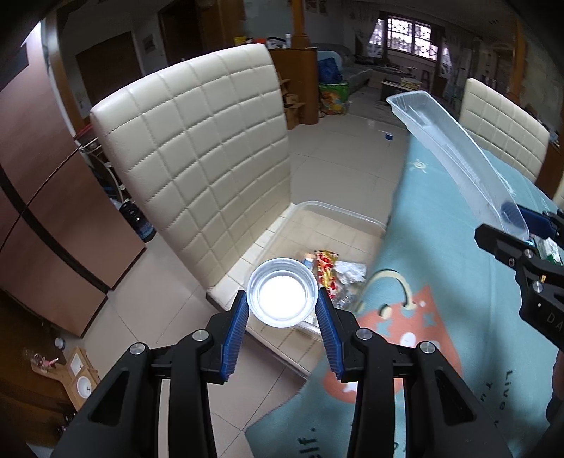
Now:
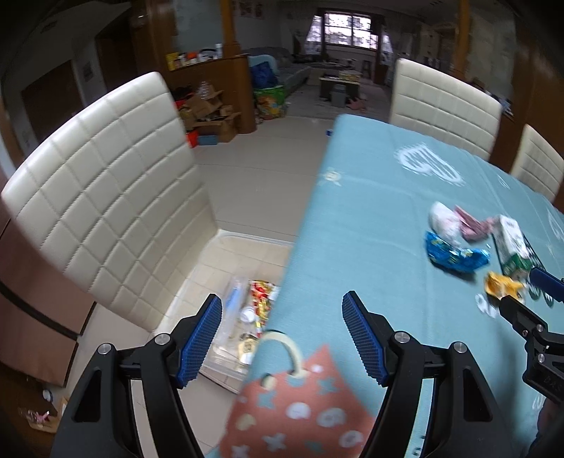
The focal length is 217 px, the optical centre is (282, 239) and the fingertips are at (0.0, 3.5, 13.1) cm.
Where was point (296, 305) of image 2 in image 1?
[403, 253]
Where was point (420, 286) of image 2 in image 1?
[486, 258]
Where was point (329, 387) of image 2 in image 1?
[430, 321]
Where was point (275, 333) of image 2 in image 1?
[390, 271]
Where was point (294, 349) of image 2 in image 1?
[406, 285]
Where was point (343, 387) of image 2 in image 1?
[440, 322]
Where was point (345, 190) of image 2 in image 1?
[430, 176]
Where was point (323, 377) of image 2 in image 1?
[427, 312]
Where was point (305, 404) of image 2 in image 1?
[413, 335]
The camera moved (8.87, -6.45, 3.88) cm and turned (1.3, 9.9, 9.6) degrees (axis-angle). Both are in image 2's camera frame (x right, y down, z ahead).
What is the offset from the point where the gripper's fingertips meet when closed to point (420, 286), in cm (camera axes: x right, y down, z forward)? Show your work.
Match in image 1: (486, 258)
Lens distortion: too large to triangulate
Depth by eye ~ 20.3 cm
Right of the camera ~ 15.4 cm
Down from the camera ~ 5.3 cm
From the fingertips = (right, down, depth) - fingertips = (15.4, 5.3, 20.3) - (0.0, 3.5, 13.1) = (15.4, 1.8, 7.2) cm
Would closing now pinch that exact spot? no
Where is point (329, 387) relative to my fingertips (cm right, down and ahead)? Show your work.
Match in image 1: (430, 321)
Lens distortion: too large to triangulate
Depth by eye ~ 15.1 cm
Right of the camera ~ 4.0 cm
Down from the camera ~ 12.6 cm
From the fingertips = (right, down, depth) - fingertips = (4.0, 12.6, 15.1) - (0.0, 3.5, 13.1) = (4.0, 9.1, 2.0) cm
Would closing now pinch that exact spot? no
